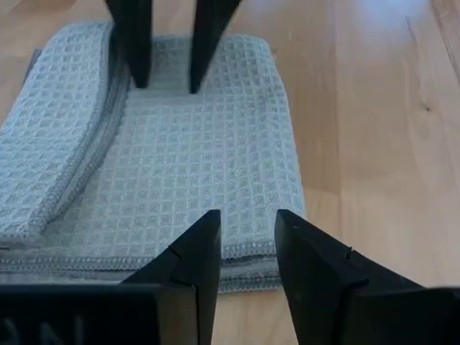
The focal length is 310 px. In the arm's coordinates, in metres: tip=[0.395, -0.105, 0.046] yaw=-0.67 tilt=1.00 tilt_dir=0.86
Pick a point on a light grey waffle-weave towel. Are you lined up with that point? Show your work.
Light grey waffle-weave towel: pixel (168, 163)
Spot straight below the gripper: (234, 269)
Offset right in the image ≈ -0.037 m
Offset up in the image ≈ 0.063 m
Image right, in the arm's axes = (cos(yaw), sin(yaw)) = (cos(-0.67), sin(-0.67)) = (0.784, -0.621)
Image up, in the arm's axes = (-sin(yaw), cos(yaw)) = (0.621, 0.784)
Move = offset right · image right + offset up · image up = -0.037 · (0.784, -0.621) + 0.063 · (0.621, 0.784) = (0.010, 0.072) m
Target = tip + move = (0.395, -0.105) + (0.010, 0.072) = (0.405, -0.033) m
Distance to move = √(0.010² + 0.072²) = 0.073 m
Lined up (within 0.02 m)? 0.073 ≥ 0.02, so no
